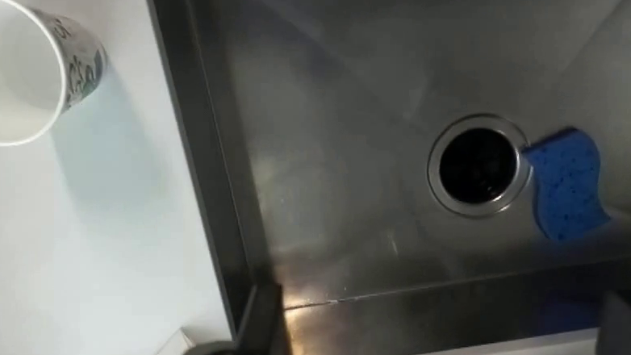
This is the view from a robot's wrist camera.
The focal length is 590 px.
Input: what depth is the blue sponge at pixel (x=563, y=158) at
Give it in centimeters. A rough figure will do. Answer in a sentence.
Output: The blue sponge at pixel (x=563, y=158) sits 64 centimeters from the camera.
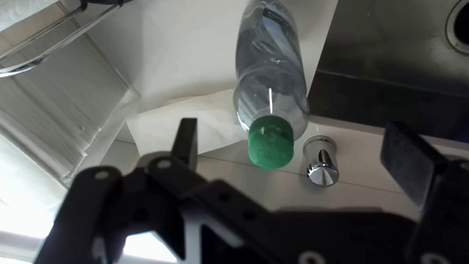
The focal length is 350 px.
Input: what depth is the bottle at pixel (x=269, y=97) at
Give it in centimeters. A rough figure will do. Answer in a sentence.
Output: The bottle at pixel (x=269, y=97) sits 24 centimeters from the camera.
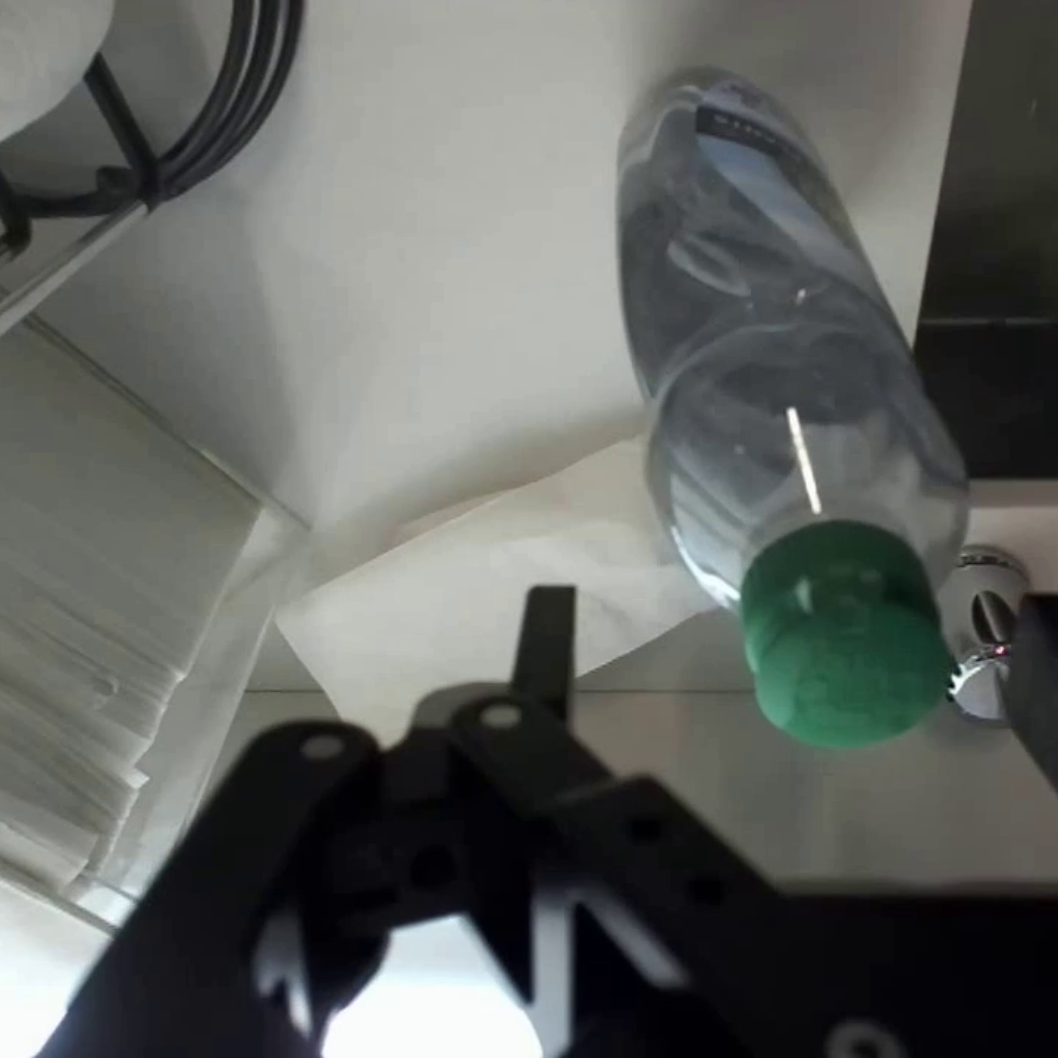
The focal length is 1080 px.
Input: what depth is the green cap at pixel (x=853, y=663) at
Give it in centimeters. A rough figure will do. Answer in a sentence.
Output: The green cap at pixel (x=853, y=663) sits 15 centimeters from the camera.
